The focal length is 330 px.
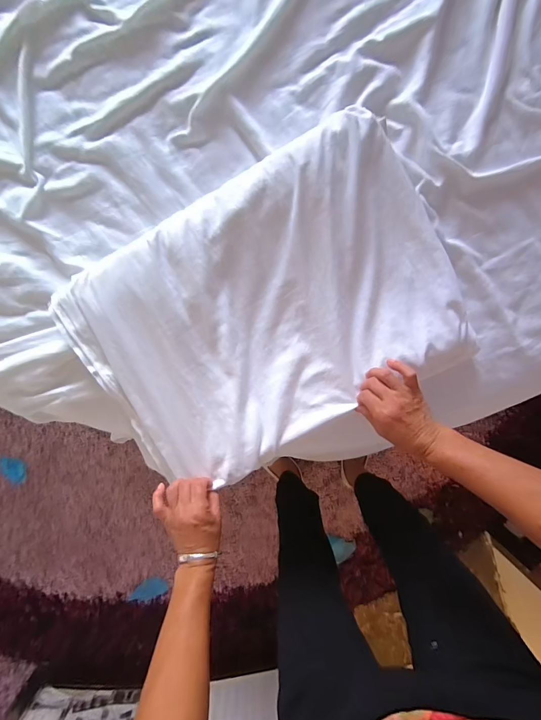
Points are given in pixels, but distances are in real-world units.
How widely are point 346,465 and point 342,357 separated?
2.124ft

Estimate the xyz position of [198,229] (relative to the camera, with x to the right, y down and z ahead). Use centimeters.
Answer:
(-10.8, -19.6, 49.6)

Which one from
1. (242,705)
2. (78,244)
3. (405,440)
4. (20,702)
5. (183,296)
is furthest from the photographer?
(20,702)

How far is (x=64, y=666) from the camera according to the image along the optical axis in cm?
109.7

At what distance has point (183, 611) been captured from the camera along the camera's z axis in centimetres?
40.7

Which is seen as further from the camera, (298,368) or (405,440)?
(298,368)

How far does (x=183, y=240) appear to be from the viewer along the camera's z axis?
498mm

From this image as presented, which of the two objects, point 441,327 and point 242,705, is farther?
point 242,705

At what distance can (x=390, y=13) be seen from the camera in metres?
0.515

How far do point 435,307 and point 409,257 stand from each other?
0.278ft

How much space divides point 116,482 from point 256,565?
0.545 meters

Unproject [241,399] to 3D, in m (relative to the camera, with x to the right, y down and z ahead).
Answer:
(-0.046, 0.062, 0.521)

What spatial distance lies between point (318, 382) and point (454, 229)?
1.105ft

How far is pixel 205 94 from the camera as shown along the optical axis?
1.687 ft

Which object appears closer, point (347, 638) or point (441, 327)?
point (441, 327)

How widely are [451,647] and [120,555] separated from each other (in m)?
1.020

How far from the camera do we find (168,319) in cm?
51.0

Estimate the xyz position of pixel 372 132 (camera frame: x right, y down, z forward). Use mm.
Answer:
(145, -324, 468)

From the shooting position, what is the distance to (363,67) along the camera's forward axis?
0.512 metres

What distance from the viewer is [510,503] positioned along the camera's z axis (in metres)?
0.350

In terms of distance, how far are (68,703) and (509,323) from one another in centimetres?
155.6

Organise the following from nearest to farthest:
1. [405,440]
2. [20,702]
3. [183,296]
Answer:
[405,440], [183,296], [20,702]

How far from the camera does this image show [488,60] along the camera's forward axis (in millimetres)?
520
